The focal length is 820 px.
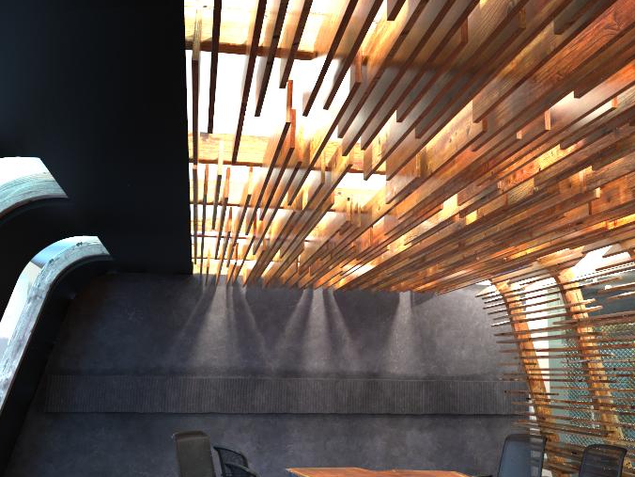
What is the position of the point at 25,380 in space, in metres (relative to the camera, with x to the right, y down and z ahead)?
(-3.33, 1.60, 9.91)

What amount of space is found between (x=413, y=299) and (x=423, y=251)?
4174 millimetres

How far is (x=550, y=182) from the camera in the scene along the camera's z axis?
4.79 metres

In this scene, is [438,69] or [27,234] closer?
[438,69]

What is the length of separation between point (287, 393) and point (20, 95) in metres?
7.92

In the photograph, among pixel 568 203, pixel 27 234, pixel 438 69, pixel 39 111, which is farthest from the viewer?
pixel 27 234

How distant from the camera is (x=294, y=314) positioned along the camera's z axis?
37.6 feet

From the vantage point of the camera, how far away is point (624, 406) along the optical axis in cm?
749

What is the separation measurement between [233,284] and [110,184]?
5.37 m

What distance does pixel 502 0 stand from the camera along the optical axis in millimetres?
2556

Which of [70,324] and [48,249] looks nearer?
[70,324]

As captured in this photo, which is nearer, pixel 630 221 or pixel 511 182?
pixel 511 182

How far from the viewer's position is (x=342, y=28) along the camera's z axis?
2.67 m

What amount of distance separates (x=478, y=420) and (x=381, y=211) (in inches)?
258

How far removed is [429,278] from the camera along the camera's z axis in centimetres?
994

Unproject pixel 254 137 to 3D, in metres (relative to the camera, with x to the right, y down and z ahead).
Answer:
(-0.40, -0.64, 5.24)

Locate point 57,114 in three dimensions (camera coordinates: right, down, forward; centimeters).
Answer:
(-129, -62, 416)

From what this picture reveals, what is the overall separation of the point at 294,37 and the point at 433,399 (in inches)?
369

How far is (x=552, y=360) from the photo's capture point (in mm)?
11624

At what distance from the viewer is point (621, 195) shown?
17.4 feet

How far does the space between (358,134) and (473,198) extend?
1.74m

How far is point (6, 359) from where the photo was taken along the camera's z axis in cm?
930

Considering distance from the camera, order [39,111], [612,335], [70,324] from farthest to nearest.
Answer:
[70,324] > [612,335] > [39,111]
